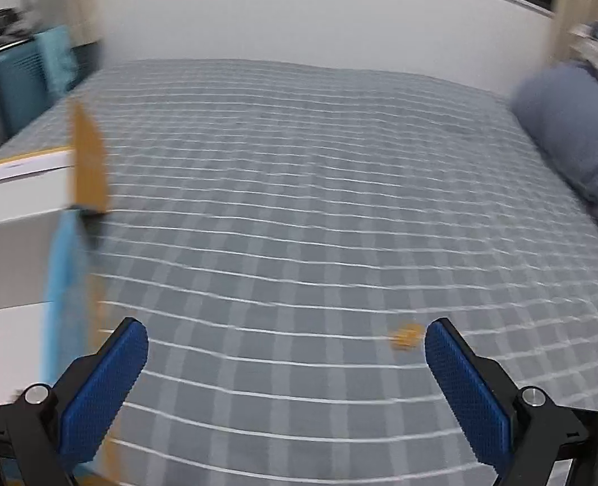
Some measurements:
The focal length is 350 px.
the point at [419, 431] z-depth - 253 mm
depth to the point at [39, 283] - 300 mm
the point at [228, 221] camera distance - 472 mm
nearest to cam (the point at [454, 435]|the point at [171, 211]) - the point at [454, 435]
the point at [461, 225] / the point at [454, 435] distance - 354 mm
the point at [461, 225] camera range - 515 mm
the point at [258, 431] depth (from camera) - 252 mm
